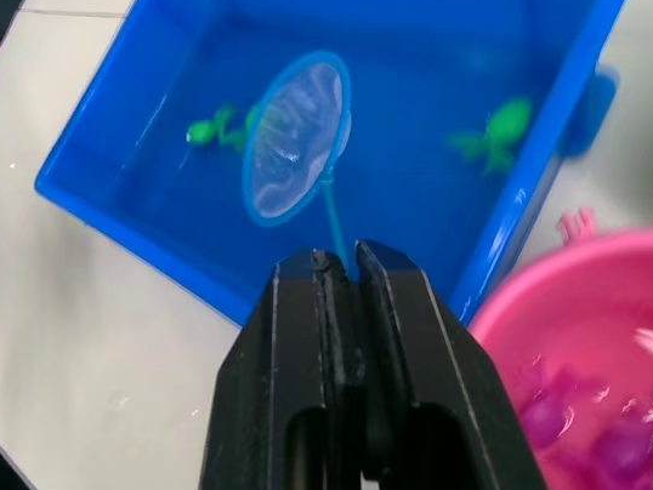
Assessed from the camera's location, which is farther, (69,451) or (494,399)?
(69,451)

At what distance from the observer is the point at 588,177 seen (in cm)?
21.7

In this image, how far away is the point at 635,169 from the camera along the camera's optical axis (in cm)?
21.2

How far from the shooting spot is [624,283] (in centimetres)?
16.2

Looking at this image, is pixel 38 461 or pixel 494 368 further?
pixel 38 461

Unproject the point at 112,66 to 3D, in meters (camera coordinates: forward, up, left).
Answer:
(0.316, 0.121, 0.145)

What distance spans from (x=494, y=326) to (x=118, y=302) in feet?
0.945

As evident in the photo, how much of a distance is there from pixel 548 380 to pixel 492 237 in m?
0.072

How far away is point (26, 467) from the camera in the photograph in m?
0.345

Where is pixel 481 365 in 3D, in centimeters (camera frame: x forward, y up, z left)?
(6.3, -1.6, -2.0)

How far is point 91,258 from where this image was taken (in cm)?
37.7

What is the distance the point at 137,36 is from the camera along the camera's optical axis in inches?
12.64

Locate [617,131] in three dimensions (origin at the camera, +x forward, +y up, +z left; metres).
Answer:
(0.217, 0.052, -0.134)

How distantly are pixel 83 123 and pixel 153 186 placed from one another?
0.202 ft

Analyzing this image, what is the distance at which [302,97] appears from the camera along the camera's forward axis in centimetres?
22.6

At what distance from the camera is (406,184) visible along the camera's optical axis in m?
0.237

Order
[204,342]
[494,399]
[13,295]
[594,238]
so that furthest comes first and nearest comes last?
1. [13,295]
2. [204,342]
3. [594,238]
4. [494,399]

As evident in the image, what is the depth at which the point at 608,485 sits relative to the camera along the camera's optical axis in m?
0.175

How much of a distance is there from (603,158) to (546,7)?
72 millimetres

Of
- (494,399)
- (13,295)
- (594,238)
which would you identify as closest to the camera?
(494,399)

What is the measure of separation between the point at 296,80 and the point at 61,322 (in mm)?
284

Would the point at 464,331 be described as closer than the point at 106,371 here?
Yes
